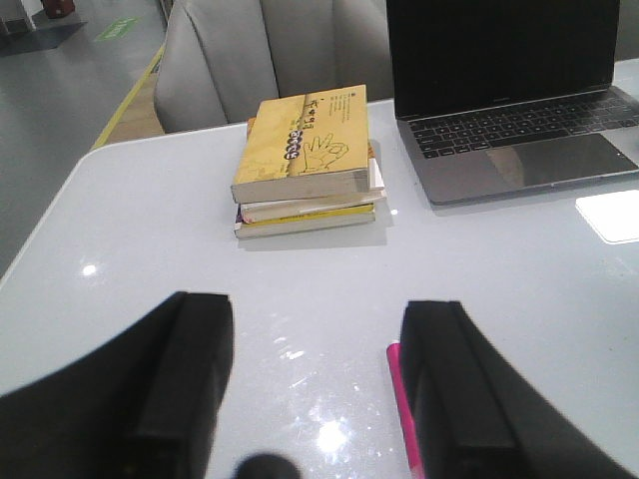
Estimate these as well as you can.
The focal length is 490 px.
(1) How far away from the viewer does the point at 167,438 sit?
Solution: ~7.4 cm.
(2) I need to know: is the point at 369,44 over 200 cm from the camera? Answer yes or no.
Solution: No.
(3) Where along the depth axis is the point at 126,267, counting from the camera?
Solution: ~52.6 cm.
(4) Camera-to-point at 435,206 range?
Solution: ~53.4 cm.
